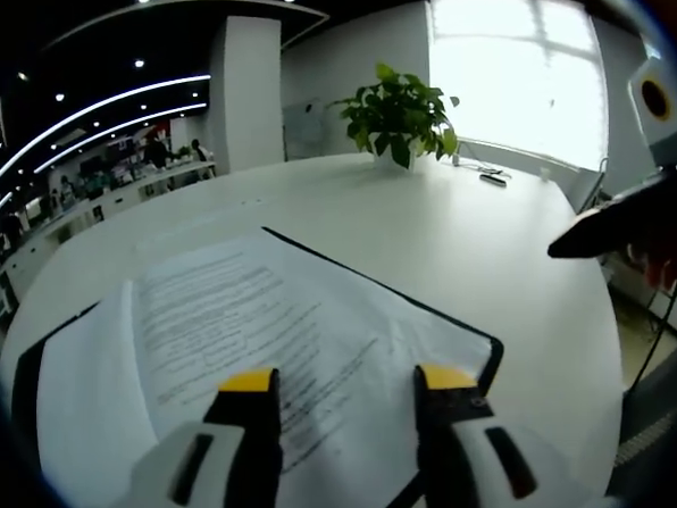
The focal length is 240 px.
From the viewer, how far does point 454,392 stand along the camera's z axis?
2.88 inches

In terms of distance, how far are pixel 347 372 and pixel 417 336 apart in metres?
0.047

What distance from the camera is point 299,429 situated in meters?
0.087

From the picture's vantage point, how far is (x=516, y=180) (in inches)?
31.68

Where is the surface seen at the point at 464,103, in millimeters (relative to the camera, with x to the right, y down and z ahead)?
(1175, -1444, 1716)

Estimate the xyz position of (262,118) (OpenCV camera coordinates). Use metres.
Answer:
(-0.901, -1.596, 2.401)

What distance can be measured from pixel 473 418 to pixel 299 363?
0.313 ft

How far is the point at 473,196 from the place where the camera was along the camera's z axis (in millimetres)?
476

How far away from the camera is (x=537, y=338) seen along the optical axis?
0.128 m

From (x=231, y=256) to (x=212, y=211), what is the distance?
0.791 ft

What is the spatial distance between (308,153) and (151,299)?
134.10 inches

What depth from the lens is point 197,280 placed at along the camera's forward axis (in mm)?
200

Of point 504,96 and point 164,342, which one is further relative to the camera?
point 504,96

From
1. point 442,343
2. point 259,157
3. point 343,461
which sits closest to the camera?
point 343,461

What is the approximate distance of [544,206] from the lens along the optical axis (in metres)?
0.460

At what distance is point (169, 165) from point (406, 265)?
4936 mm

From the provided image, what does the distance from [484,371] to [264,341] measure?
140 mm

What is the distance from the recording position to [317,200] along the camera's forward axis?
43.1 cm

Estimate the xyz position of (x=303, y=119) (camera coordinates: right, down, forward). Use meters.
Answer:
(-0.503, -1.898, 2.987)

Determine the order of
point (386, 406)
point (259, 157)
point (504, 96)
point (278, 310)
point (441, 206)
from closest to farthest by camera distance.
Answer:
point (386, 406) < point (278, 310) < point (441, 206) < point (504, 96) < point (259, 157)

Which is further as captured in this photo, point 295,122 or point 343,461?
point 295,122

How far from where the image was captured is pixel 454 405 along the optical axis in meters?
0.065

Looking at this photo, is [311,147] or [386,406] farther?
[311,147]
